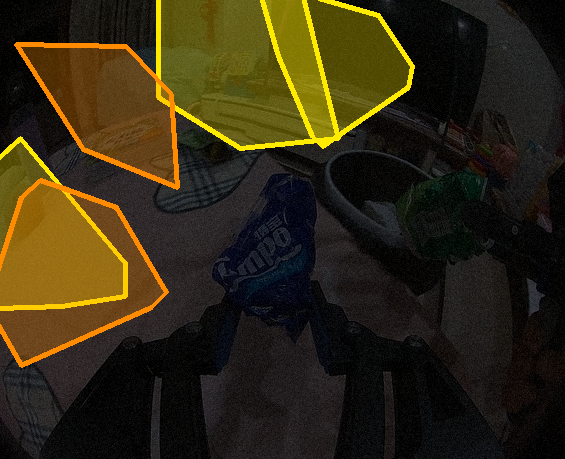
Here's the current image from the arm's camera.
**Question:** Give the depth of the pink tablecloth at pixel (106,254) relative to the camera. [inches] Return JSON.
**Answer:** {"estimate_in": 7.2}

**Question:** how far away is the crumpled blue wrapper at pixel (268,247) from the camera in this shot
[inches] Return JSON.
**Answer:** {"estimate_in": 4.2}

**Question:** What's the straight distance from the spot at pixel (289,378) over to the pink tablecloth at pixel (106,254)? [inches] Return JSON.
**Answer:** {"estimate_in": 8.3}

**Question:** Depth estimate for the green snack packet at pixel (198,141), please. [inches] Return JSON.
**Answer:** {"estimate_in": 11.9}

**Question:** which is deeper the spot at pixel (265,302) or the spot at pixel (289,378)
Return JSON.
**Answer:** {"estimate": "spot at pixel (289,378)"}

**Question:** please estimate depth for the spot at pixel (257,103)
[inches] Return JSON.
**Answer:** {"estimate_in": 45.0}

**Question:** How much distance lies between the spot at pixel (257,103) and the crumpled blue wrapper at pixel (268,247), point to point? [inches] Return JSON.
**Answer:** {"estimate_in": 50.9}

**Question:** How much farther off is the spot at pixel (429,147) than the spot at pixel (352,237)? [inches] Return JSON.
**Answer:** {"estimate_in": 20.8}

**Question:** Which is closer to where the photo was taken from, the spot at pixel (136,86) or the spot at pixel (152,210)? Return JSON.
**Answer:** {"estimate": "spot at pixel (152,210)"}

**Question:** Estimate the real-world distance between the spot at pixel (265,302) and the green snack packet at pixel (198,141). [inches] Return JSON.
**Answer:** {"estimate_in": 11.5}

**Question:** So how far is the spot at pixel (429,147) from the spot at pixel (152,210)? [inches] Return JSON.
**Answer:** {"estimate_in": 41.4}

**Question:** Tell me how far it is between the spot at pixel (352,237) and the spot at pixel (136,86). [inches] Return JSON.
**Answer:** {"estimate_in": 68.3}

